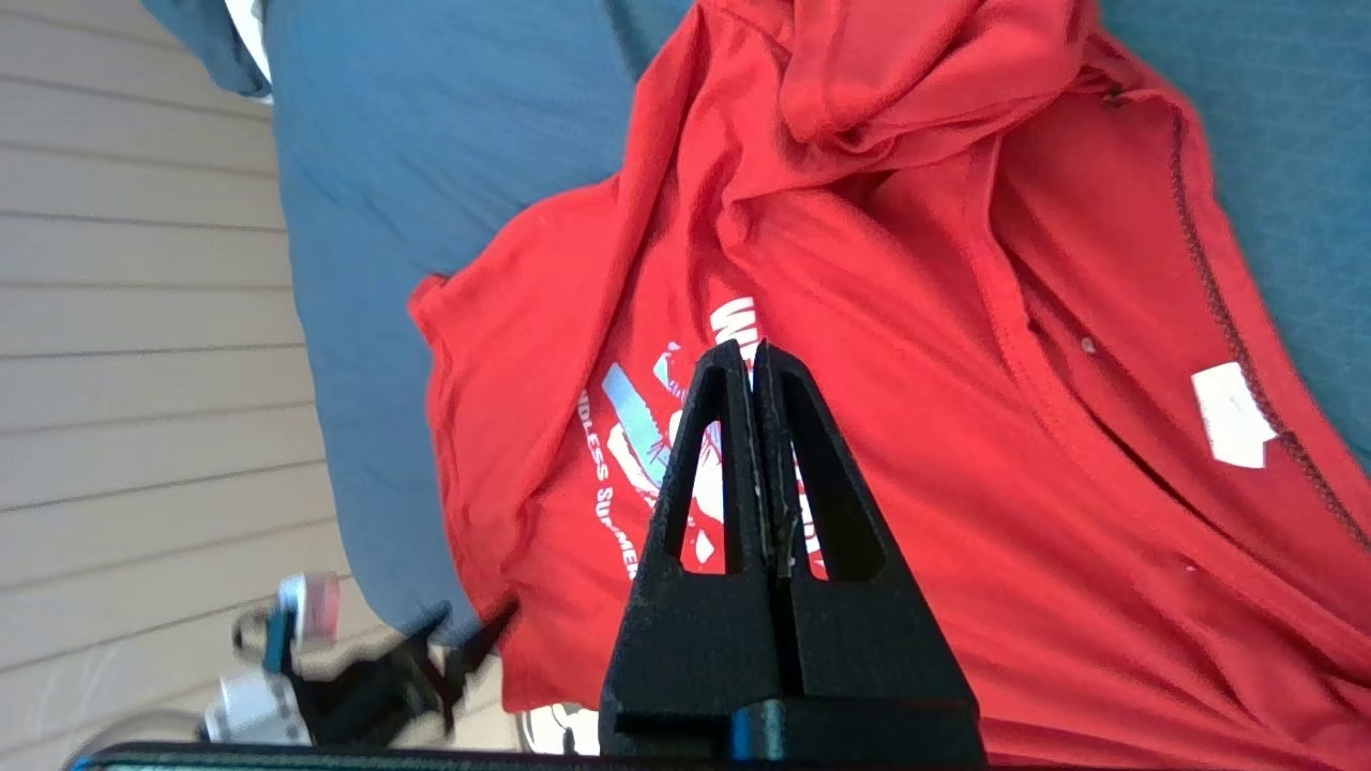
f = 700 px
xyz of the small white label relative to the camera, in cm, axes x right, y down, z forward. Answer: 17.0, 1.4, 21.1
